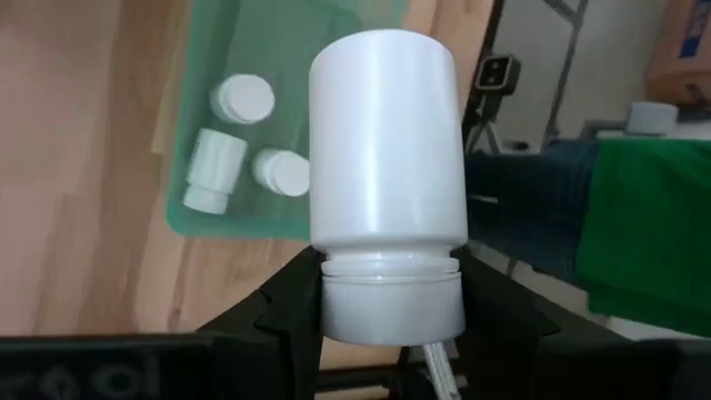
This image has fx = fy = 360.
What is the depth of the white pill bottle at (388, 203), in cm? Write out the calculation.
True size ≈ 7.6 cm
Edge pixels: (387, 30), (389, 344)
Size in the image = √((389 - 387)² + (344 - 30)²) = 314 px
Distance from the camera = focal length · true size / size in the image = 360 · 7.6 / 314 = 8.7 cm
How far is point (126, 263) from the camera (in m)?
0.321
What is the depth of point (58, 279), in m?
0.297
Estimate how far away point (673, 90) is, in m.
2.564
